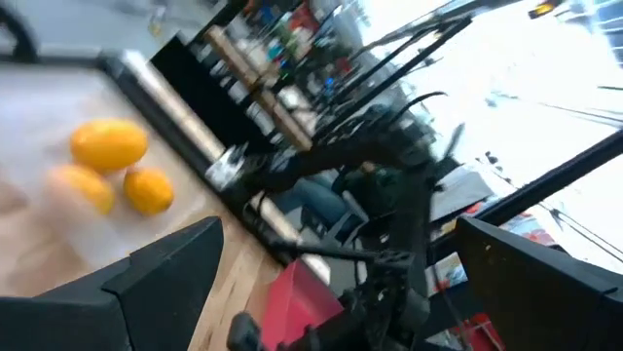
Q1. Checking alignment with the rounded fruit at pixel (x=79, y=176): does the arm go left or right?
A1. Left

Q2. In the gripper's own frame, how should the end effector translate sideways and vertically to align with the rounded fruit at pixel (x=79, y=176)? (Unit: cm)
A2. 28.2 centimetres left / 6.7 centimetres down

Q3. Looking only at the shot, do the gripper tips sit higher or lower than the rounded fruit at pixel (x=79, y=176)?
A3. Lower

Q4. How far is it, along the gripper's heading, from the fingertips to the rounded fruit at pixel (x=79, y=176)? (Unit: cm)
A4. 24.3 centimetres

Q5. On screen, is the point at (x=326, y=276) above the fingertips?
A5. No

